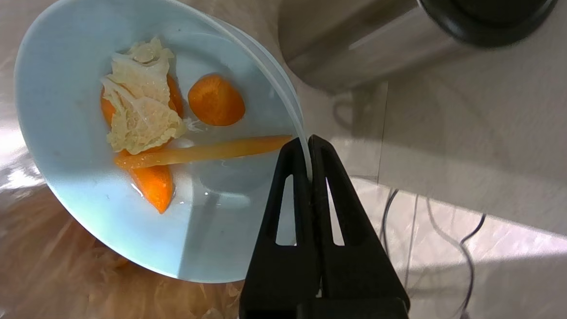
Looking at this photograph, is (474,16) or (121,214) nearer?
(121,214)

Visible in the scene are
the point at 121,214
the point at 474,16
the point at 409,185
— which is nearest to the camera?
the point at 121,214

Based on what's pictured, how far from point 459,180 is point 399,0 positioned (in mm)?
283

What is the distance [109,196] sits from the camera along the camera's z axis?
0.156 metres

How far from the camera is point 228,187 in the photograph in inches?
6.73

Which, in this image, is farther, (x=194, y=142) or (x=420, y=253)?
(x=420, y=253)

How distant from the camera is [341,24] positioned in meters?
0.386

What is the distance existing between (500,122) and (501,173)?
6.6cm

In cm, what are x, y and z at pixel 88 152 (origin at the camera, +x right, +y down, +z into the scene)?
(-9.5, -0.3, 15.1)

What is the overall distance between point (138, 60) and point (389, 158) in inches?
21.13

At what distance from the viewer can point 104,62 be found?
0.460ft

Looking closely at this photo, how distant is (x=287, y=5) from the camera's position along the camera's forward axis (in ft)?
1.801

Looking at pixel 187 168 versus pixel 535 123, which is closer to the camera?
pixel 187 168

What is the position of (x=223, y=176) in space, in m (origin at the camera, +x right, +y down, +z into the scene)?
(-0.032, 0.009, 0.169)

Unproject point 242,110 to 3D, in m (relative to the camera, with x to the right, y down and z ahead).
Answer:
(-0.019, -0.023, 0.150)

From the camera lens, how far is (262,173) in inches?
6.37

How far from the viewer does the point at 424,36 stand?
0.988ft

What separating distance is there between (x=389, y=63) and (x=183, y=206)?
0.312 meters

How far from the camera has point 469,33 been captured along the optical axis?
286 mm

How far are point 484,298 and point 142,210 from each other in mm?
869

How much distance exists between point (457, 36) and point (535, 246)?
2.575 feet

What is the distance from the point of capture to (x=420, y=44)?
12.49 inches

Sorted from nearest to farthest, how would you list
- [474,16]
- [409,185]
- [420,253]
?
[474,16], [409,185], [420,253]
